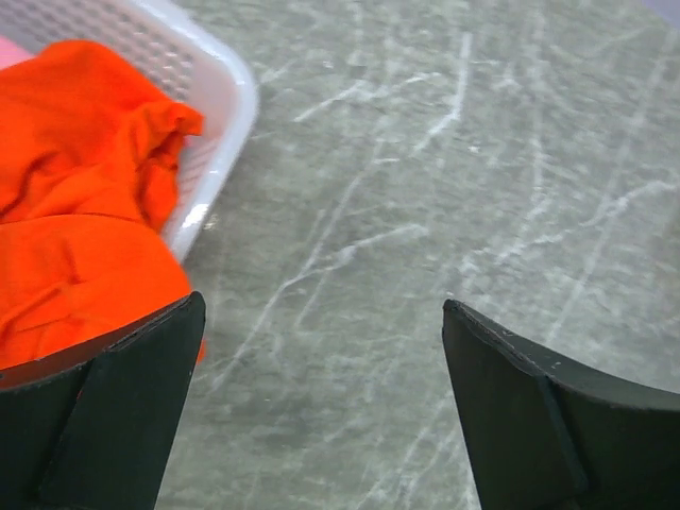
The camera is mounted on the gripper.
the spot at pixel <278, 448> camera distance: 36.4 centimeters
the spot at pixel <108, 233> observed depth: 22.4 centimeters
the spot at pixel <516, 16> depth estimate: 47.4 centimeters
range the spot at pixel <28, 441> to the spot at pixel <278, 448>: 32.8 centimeters
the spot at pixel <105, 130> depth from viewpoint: 28.0 centimeters
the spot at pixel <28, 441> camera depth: 6.7 centimeters
